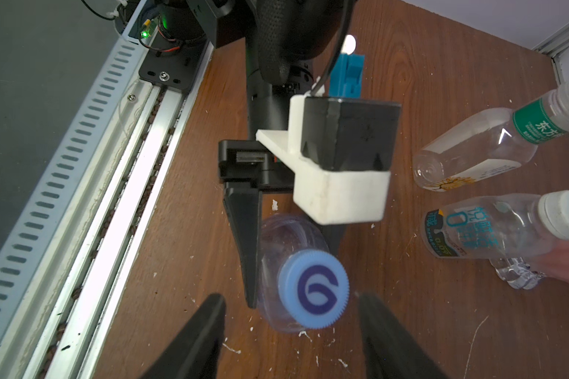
### Teleop here, how wide is the blue cap at pixel (312, 279) so I can set the jaws (cm)?
I'd put it at 3.5 cm.

### which is nearer, the blue cap at pixel (312, 279) or the white cap at pixel (566, 211)
The blue cap is nearer.

